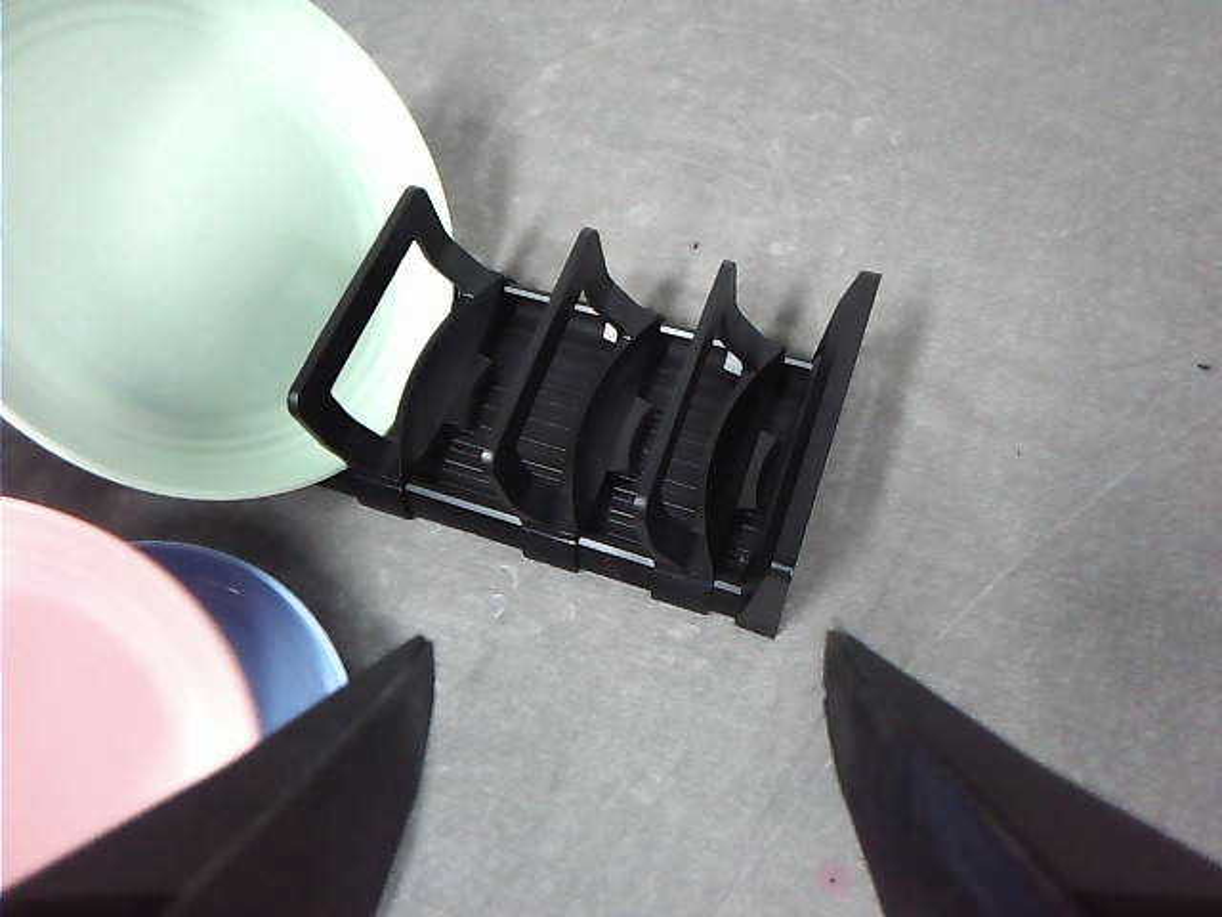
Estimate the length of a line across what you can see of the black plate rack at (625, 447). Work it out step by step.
Real span ≈ 18.2 cm
Edges: (334, 312), (826, 456)
Apparent span = √((826 - 334)² + (456 - 312)²) = 513 px
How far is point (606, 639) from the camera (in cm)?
33.9
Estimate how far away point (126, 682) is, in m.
0.308
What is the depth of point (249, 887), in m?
0.075
